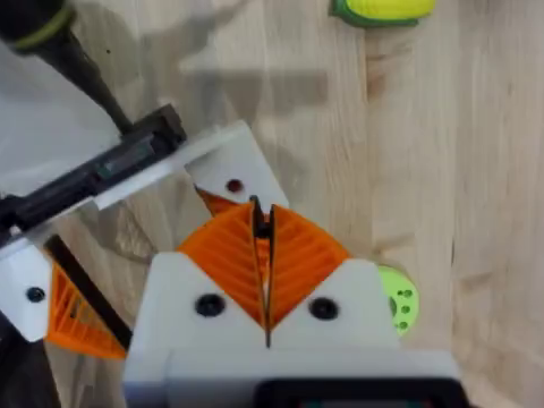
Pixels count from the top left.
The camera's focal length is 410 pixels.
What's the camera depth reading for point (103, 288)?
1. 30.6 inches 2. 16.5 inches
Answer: 2.
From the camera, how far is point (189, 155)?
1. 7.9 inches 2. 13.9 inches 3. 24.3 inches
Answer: 1.
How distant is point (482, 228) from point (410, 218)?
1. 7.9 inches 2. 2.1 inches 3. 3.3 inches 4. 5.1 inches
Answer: 3.
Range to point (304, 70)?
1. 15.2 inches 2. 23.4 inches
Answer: 1.
